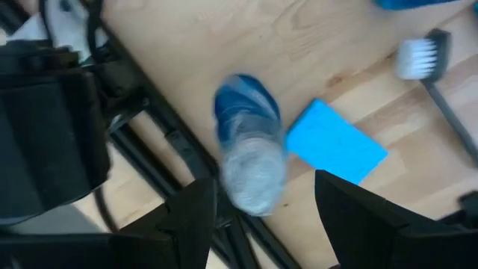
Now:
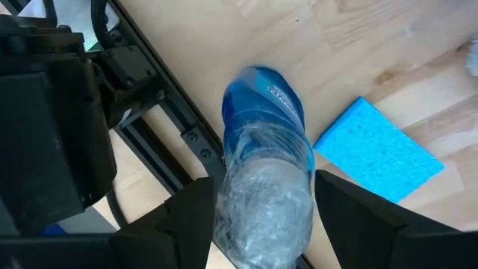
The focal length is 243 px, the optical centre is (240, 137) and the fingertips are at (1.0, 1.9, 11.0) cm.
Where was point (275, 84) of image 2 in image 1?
[254, 88]
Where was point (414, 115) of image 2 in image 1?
[362, 111]
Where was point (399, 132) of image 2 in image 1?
[351, 126]
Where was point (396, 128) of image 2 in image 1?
[349, 122]
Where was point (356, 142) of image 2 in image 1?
[317, 136]
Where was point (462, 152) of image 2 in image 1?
[401, 140]
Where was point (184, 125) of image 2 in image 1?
[167, 127]
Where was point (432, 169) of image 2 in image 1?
[379, 156]
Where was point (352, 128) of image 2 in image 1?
[312, 124]
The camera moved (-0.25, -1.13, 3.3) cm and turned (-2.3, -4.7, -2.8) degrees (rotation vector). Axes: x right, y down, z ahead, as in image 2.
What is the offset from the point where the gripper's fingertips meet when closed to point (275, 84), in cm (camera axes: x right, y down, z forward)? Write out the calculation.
In image 1: (254, 88)
Lens distortion: small
Without the rotation = (254, 88) rotated by (2.3, 4.7, 2.8) degrees = (277, 79)
Parallax in y = 79 − 84 = -5 px, too small to triangulate
Estimated depth ≈ 18.2 cm
Right of the camera = (x − centre x) × depth / focal length = (275 − 240) × 18.2 / 243 = 2.6 cm
Down from the camera = (y − centre y) × depth / focal length = (84 − 137) × 18.2 / 243 = -4.0 cm
From the fingertips = (right, down, depth) − fingertips = (2.6, -4.0, 18.2) − (1.0, 1.9, 11.0) = (1.6, -5.9, 7.2) cm
Between the fingers? no
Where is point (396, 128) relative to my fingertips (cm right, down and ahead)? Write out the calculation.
In image 1: (349, 122)
Lens distortion: small, but the shift is too small to rely on once the turn is undone
Estimated depth ≈ 21.1 cm
Right of the camera ≈ 13.7 cm
Down from the camera ≈ -0.8 cm
From the fingertips = (right, down, depth) − fingertips = (13.7, -0.8, 21.1) − (1.0, 1.9, 11.0) = (12.7, -2.7, 10.1) cm
Between the fingers? no
